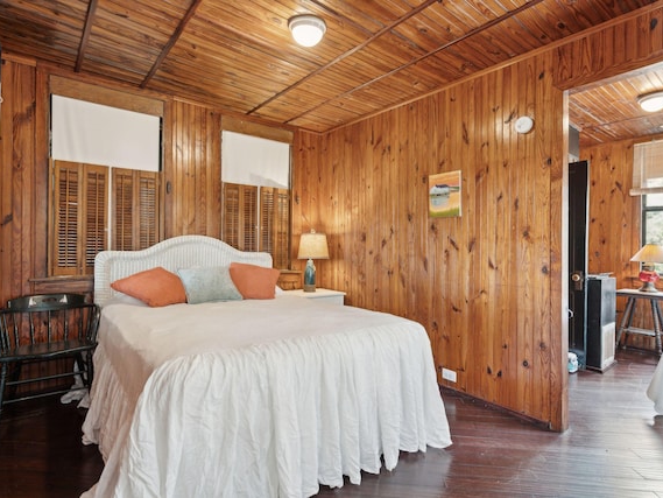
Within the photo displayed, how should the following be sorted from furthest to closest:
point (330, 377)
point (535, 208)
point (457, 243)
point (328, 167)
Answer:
point (328, 167) > point (457, 243) > point (535, 208) > point (330, 377)

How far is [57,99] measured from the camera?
10.4 ft

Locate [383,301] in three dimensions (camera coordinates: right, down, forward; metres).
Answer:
(0.55, 0.54, 3.99)

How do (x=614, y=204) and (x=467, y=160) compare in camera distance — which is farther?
(x=614, y=204)

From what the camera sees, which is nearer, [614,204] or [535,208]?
[535,208]

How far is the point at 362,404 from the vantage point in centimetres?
205

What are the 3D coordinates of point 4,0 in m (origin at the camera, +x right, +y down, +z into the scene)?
(-1.93, -1.46, 2.28)

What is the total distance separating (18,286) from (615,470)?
4.26 m

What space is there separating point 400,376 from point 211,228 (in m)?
2.56

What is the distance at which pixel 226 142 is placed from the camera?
4.06m

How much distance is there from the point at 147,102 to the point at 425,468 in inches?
145

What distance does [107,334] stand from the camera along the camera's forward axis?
8.43ft

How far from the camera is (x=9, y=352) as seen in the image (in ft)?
8.61

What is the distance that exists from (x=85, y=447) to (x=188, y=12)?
2.70 meters

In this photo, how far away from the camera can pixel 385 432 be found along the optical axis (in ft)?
6.97

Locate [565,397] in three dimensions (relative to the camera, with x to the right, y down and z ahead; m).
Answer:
(1.61, 1.02, 2.63)

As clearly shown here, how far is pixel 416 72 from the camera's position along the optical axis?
10.2 feet

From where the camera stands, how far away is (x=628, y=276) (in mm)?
4885

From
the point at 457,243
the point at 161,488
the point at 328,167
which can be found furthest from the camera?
the point at 328,167

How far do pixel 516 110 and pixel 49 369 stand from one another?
420cm

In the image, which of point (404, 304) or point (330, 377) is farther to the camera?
point (404, 304)

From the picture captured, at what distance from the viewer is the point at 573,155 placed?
4.03 metres

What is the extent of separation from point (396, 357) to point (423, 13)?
6.71ft
